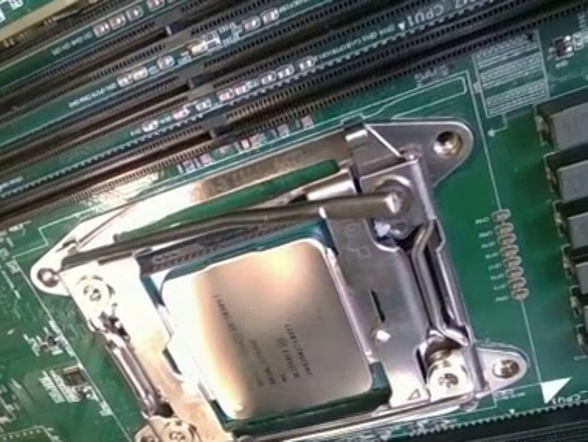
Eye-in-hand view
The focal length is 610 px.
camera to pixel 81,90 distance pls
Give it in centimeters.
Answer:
about 12.2 cm
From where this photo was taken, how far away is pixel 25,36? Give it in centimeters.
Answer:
about 11.9 cm
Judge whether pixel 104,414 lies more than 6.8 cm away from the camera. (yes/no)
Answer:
yes
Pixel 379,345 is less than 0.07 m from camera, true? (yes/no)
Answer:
no
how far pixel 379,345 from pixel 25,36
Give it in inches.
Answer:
about 3.9 in
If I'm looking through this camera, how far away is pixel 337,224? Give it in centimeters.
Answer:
about 12.6 cm
